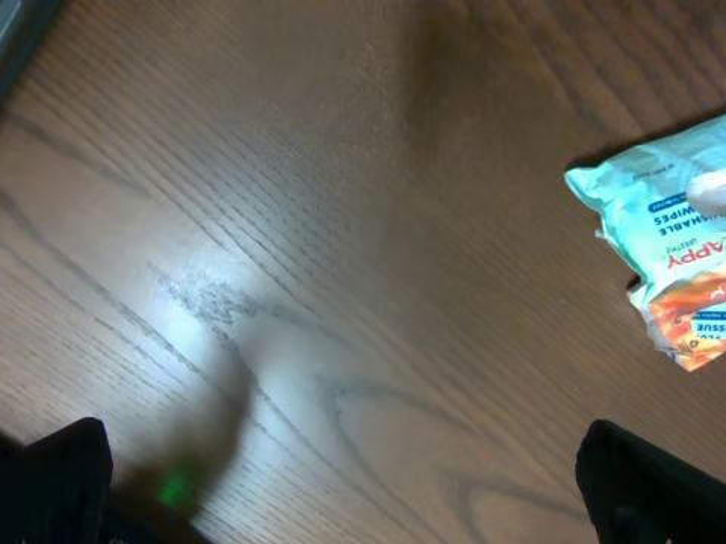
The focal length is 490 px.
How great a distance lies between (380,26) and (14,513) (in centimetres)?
25.7

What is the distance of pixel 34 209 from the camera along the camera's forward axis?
0.921 feet

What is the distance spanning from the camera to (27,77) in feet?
0.86

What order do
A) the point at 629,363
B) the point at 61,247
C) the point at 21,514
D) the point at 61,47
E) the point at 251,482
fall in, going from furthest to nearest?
the point at 251,482, the point at 629,363, the point at 61,247, the point at 61,47, the point at 21,514

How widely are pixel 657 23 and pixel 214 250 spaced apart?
269mm

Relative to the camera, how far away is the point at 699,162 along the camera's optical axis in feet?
0.83

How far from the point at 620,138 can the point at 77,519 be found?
294 millimetres

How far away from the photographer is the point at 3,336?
11.92 inches

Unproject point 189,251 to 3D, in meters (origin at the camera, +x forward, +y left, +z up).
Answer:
(0.289, 0.103, 0.012)

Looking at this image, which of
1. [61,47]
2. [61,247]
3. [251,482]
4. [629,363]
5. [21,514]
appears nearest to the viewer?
[21,514]

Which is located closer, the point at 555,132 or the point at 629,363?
the point at 555,132

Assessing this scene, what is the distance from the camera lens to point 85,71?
261mm

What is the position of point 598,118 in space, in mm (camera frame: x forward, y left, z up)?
(271, -128, 84)

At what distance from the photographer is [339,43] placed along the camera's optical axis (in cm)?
25.9

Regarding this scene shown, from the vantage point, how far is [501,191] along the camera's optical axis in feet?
0.92

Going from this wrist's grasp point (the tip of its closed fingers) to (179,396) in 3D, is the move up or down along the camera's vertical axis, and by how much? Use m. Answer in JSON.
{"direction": "down", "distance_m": 0.047}

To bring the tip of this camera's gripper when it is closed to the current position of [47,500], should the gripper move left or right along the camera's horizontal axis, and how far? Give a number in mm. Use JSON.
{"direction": "left", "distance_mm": 45}

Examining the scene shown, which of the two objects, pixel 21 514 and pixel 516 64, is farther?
pixel 516 64

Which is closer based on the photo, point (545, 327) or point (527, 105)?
point (527, 105)

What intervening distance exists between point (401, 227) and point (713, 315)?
17.4cm

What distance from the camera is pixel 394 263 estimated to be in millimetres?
292

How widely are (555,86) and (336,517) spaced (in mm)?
307

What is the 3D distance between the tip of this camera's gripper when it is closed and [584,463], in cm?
4.7

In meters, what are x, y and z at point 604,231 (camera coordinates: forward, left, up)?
(0.267, -0.129, 0.021)

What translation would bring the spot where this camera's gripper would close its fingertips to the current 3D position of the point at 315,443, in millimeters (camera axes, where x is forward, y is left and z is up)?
(230, 27, -80)

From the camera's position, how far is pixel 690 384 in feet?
1.03
